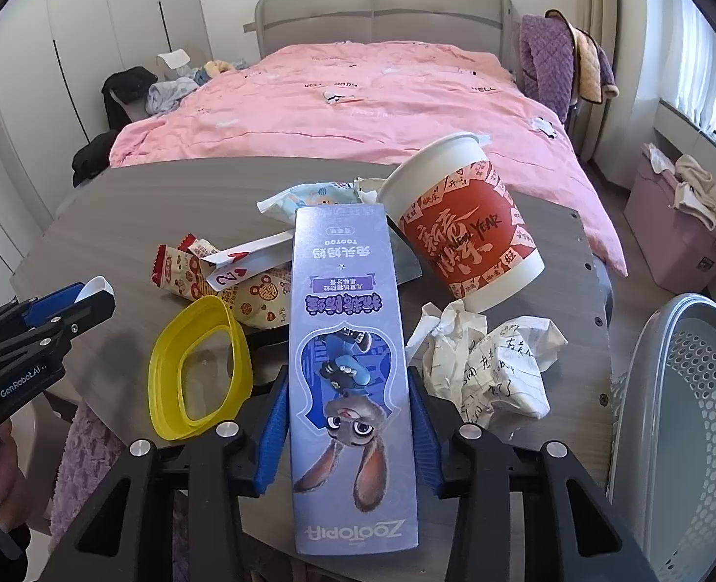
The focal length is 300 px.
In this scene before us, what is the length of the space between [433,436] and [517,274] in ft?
0.293

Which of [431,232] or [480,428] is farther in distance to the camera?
[431,232]

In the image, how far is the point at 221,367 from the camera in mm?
157

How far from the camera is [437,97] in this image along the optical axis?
688 millimetres

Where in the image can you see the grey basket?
(692, 411)

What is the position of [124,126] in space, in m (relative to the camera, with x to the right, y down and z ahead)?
(-1.540, -1.118, 1.321)

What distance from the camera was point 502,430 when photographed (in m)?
0.117

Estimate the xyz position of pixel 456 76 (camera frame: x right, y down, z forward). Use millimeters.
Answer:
(391, -838, 912)

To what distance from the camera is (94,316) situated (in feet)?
0.423

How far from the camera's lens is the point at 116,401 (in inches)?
5.56

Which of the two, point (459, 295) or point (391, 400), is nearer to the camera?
point (391, 400)

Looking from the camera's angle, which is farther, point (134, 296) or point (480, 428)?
point (134, 296)

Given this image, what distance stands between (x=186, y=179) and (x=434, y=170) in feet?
1.037

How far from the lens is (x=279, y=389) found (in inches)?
3.85

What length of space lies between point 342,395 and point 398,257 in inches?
4.24

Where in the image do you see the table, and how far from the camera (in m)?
(129, 205), 0.296 m

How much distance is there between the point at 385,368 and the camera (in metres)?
0.105

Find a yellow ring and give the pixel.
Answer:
(200, 367)

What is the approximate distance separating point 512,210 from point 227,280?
152 mm

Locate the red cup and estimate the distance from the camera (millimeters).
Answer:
(466,225), 129 millimeters

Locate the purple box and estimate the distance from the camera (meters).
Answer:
(351, 362), 0.106 meters

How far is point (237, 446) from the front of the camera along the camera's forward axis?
0.224 ft
